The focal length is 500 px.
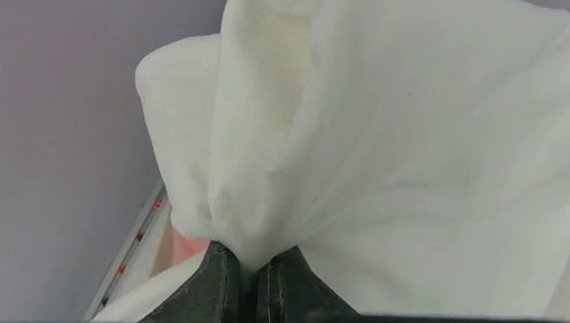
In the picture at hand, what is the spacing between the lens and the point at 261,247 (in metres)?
0.118

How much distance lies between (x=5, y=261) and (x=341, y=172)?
358mm

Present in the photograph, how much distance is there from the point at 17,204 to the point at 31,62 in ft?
0.375

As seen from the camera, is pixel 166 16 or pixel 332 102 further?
pixel 166 16

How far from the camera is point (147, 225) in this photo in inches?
20.43

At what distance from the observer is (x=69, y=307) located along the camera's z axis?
48.4 centimetres

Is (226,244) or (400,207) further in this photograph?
(400,207)

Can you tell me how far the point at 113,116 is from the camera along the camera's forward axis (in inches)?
16.88

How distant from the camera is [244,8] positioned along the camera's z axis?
4.61 inches

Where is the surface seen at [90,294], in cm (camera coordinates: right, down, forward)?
(-20.5, 14.1, 50.7)

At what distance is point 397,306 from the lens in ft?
0.522

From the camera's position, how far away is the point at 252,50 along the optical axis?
0.120 m

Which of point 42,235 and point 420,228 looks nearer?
point 420,228

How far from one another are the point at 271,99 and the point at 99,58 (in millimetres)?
306

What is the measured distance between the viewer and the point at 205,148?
12.6cm

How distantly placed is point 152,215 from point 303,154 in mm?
427

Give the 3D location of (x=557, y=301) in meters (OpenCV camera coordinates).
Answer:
(0.204, 0.105, 0.372)
